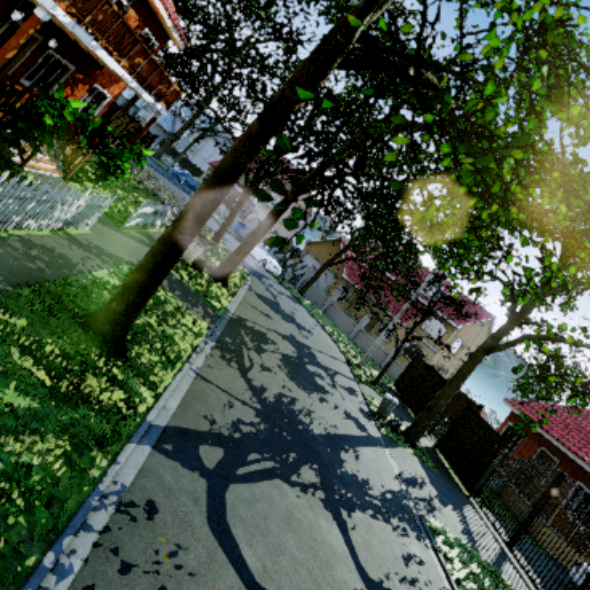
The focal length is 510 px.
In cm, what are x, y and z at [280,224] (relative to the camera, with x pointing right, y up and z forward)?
(-157, 885, 6201)

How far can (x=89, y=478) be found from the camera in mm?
6293

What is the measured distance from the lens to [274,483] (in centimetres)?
946

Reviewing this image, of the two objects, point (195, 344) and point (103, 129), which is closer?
point (195, 344)

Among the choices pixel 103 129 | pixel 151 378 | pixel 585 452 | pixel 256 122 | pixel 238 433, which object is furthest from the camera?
pixel 585 452

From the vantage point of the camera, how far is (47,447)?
6.16 m

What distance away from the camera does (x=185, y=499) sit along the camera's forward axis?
7.23 meters

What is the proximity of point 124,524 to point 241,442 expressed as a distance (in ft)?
13.0

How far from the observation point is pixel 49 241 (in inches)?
443

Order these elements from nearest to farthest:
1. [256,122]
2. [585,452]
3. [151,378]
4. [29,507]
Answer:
[29,507] < [256,122] < [151,378] < [585,452]

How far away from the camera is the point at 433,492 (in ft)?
54.9

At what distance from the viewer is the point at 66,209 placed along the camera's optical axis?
11840mm

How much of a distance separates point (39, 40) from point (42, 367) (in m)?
12.7

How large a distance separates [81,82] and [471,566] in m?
19.9

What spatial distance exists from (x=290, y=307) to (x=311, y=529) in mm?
22545

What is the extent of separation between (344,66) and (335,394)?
1296cm

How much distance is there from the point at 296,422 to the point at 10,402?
7902 mm

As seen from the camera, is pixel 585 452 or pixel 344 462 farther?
pixel 585 452

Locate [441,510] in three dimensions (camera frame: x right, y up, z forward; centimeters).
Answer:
(431, -609, 1561)

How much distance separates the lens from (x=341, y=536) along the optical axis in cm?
957

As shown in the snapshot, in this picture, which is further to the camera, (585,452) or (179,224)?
(585,452)

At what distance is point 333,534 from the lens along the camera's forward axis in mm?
9391

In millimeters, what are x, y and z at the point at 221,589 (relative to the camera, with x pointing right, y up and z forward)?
(-757, -3133, 6276)
